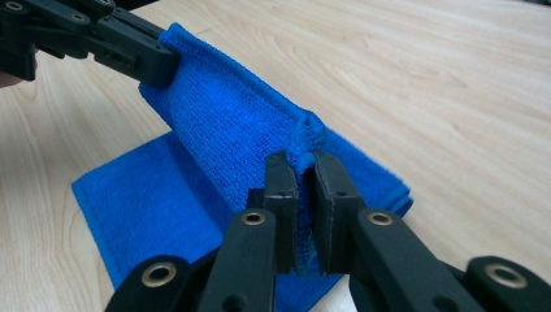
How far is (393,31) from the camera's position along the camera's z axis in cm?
29.9

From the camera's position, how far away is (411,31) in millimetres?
297

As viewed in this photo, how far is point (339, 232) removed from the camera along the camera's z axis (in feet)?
0.24

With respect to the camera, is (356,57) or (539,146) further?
(356,57)

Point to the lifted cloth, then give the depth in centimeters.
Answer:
(228, 117), 12.1 centimeters

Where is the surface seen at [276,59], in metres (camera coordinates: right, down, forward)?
(0.001, -0.097, 0.284)

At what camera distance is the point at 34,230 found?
17.7 cm

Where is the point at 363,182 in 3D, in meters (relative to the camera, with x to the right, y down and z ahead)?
(0.047, 0.014, 0.149)

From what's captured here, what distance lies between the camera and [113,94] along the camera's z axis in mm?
271

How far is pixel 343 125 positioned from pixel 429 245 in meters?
0.10

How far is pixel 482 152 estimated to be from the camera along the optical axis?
184 mm

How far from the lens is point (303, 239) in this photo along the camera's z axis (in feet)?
0.29

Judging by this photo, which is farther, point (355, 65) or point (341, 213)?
point (355, 65)

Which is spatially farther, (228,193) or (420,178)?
(420,178)

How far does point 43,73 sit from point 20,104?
5.6cm

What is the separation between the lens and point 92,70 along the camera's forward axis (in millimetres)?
304

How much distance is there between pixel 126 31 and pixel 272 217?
5.20 inches

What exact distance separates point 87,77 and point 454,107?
1.140ft
